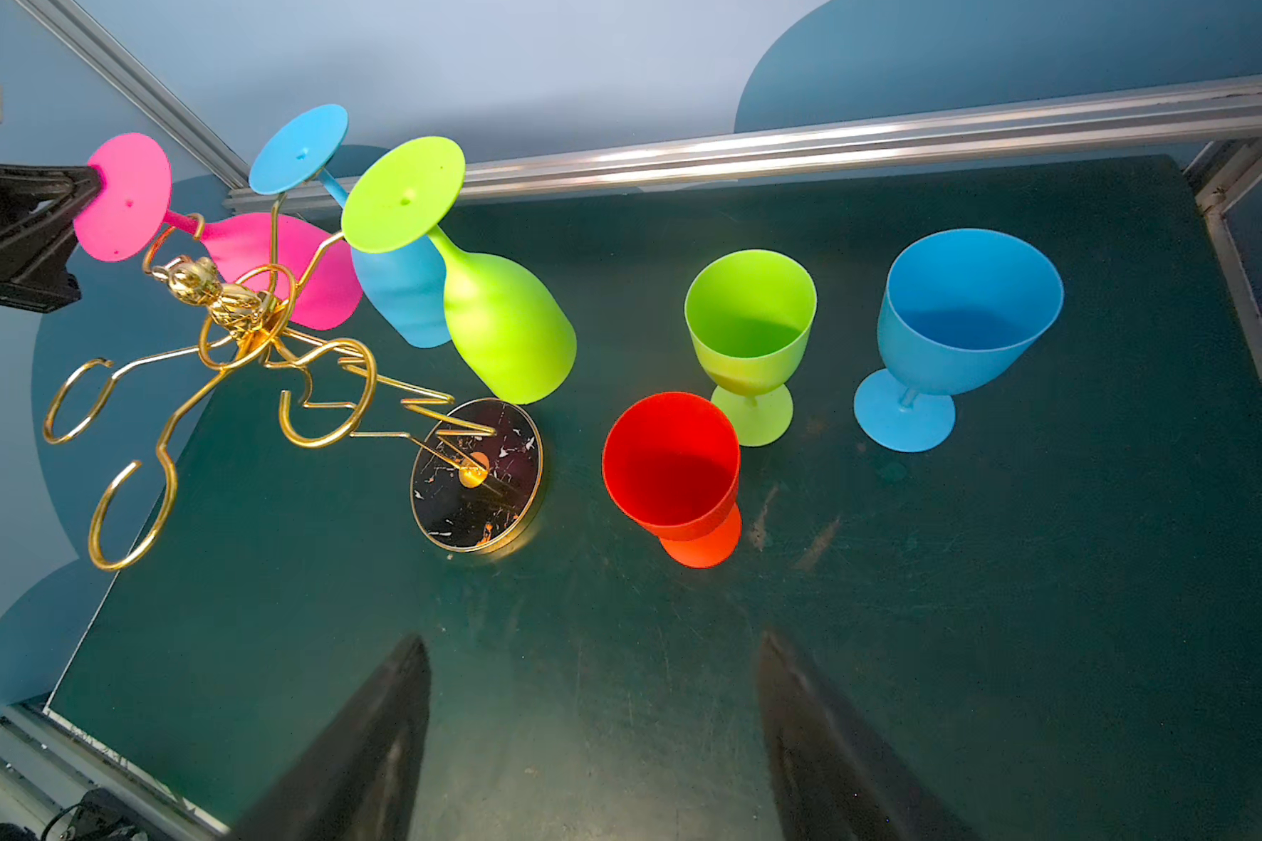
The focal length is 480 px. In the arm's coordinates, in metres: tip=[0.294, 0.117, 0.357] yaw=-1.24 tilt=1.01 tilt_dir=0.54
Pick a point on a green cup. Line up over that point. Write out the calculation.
Green cup: pixel (751, 296)
Going straight down, the gripper lands at: (714, 664)
Gap right in the picture ~ 0.069 m
Gap up in the picture ~ 0.230 m
Picture right, in the arm's axes = (cos(yaw), sin(yaw)) = (cos(-1.24), sin(-1.24)) = (0.325, -0.946)
Picture up, in the arm's axes = (-sin(yaw), cos(yaw)) = (0.946, 0.325)
Move = gap right * picture right + gap up * picture up = 0.069 * (0.325, -0.946) + 0.230 * (0.946, 0.325) = (0.240, 0.009) m
Goal = tip + move = (0.294, 0.117) + (0.240, 0.009) = (0.534, 0.126) m
Length of the move = sqrt(0.240**2 + 0.009**2) = 0.240 m
Already lined up (within 0.02 m)? 0.240 >= 0.02, so no
